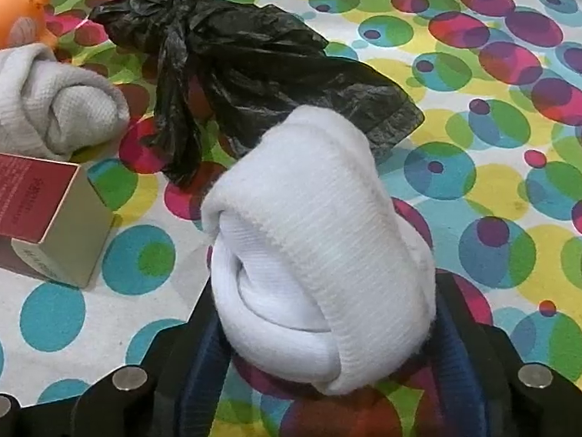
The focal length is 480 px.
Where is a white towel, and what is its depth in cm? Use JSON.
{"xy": [319, 277], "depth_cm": 8.6}
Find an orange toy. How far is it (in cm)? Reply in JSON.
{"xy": [7, 13], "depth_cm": 16.9}
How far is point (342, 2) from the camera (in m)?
0.221
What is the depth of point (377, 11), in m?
0.215
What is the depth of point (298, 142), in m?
0.094
